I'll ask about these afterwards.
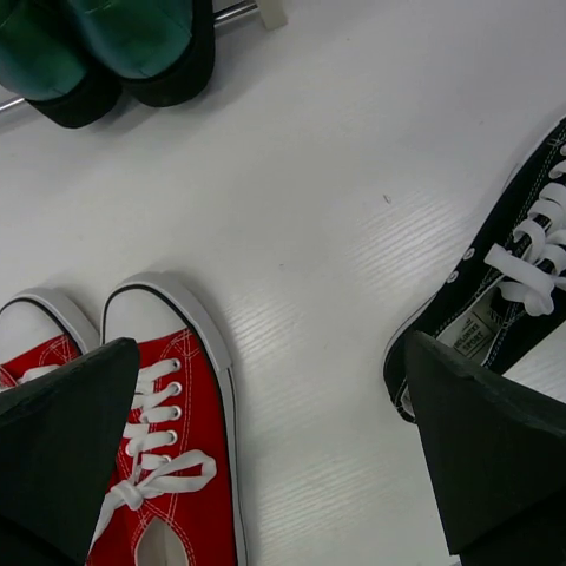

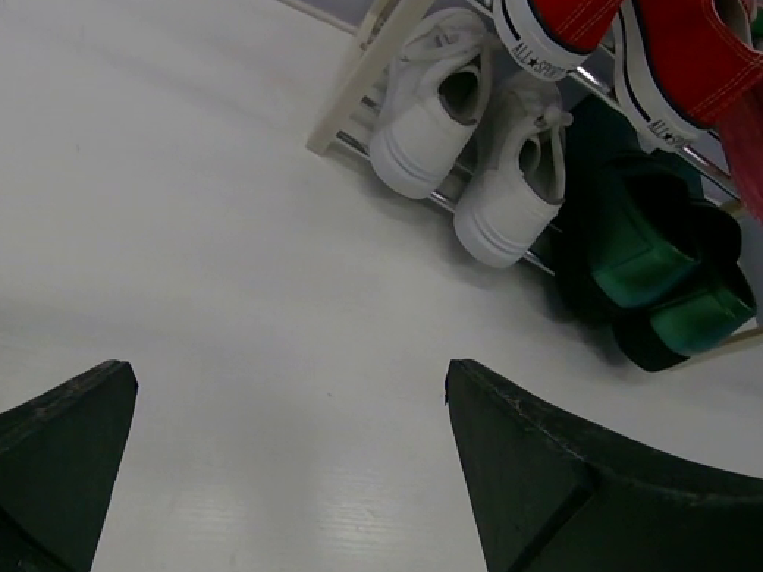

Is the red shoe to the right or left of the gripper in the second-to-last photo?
Left

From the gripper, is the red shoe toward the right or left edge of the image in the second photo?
Right

